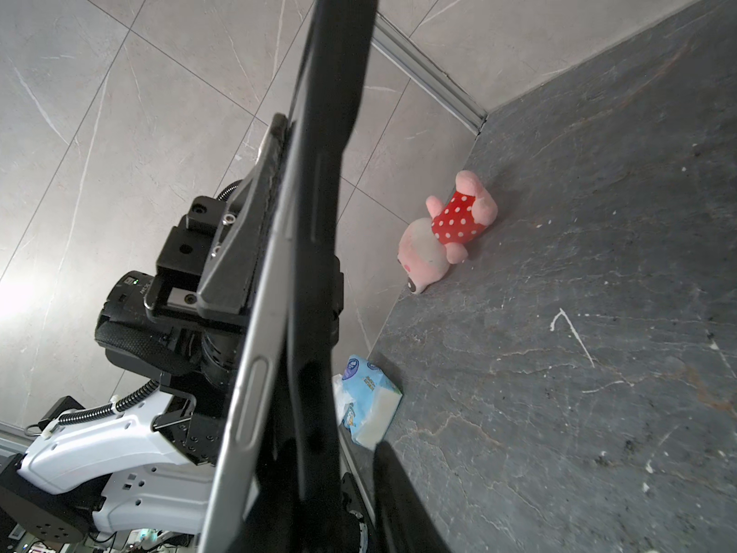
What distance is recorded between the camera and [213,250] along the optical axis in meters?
0.138

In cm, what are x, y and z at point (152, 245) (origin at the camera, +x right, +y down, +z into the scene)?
(-42.4, -5.6, 56.8)

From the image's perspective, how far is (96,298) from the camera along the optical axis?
1.775 ft

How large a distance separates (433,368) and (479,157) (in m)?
0.416

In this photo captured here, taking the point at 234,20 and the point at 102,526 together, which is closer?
the point at 102,526

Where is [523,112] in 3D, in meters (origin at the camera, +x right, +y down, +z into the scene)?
(0.277, -0.277, 0.591)

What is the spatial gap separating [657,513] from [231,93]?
2.519 ft

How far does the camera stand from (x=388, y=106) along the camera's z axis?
70.3 centimetres

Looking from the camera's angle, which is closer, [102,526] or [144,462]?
[144,462]

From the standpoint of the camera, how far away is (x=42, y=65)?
0.484m

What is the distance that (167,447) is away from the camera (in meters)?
0.239

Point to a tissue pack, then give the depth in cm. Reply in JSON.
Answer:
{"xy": [366, 403], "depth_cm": 49.7}

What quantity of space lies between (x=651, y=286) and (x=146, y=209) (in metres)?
0.737

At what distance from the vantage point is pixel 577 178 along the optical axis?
417 mm

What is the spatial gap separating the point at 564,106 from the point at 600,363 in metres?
0.384

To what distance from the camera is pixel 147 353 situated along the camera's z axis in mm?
188

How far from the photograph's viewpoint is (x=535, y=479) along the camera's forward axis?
11.64 inches

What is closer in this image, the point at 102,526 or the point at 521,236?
the point at 102,526
